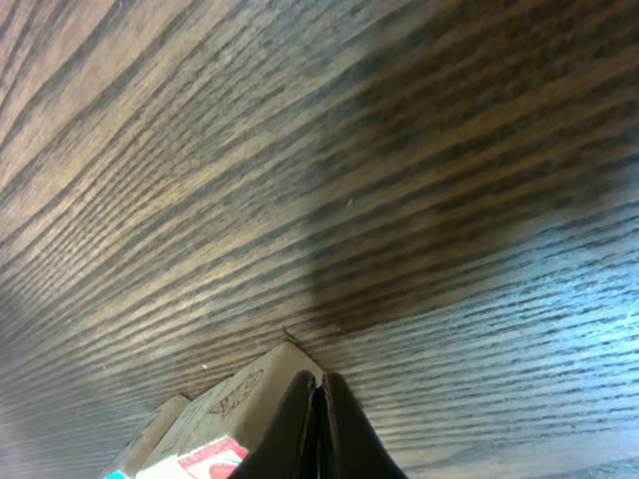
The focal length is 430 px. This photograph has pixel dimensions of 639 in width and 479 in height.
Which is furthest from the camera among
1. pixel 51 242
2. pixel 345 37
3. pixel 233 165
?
pixel 51 242

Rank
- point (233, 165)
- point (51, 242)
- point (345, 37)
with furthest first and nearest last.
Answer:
point (51, 242) > point (233, 165) > point (345, 37)

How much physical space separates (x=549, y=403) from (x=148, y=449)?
115 mm

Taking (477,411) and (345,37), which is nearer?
(345,37)

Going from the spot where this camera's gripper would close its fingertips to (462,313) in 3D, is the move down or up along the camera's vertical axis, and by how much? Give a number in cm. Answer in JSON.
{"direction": "up", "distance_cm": 1.9}

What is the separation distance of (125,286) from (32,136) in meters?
0.05

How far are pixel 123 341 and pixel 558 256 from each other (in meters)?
0.14

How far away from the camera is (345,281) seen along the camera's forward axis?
98mm

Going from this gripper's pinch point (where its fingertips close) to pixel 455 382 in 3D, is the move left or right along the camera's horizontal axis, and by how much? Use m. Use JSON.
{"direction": "right", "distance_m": 0.033}

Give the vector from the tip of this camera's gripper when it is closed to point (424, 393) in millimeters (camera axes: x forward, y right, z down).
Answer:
(11, 26, 3)

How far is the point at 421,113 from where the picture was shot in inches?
2.88

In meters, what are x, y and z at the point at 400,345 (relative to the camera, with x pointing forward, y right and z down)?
(0.101, 0.019, 0.025)

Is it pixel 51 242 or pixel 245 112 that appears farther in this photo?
pixel 51 242

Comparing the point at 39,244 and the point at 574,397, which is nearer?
the point at 574,397

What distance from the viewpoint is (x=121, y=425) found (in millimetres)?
183

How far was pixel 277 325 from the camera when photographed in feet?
0.37

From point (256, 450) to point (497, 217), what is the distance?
56 millimetres

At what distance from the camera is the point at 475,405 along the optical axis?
10.2 centimetres

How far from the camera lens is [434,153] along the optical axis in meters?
0.08

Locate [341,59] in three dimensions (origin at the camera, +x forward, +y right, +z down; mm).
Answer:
(74, 4, -31)

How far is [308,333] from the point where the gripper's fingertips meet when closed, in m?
0.02

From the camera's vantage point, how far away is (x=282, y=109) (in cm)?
8.2

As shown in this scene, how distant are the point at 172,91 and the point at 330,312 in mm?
61

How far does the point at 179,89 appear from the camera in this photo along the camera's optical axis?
0.09 m

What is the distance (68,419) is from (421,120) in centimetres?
21.6

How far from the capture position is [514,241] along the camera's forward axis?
0.257 ft

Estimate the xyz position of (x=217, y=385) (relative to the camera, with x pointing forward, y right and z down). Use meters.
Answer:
(0.136, -0.032, 0.046)
